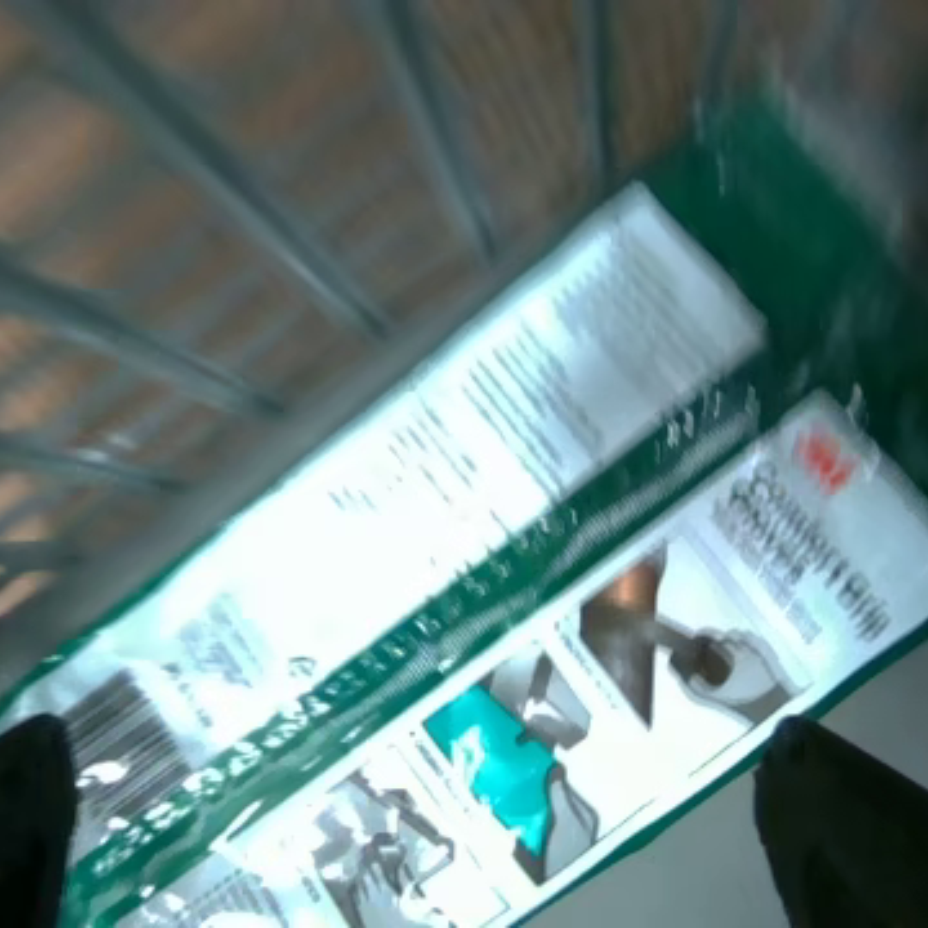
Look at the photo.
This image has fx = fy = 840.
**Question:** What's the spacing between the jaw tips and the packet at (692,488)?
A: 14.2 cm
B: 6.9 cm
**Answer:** A

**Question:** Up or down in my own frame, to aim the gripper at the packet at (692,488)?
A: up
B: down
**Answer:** B

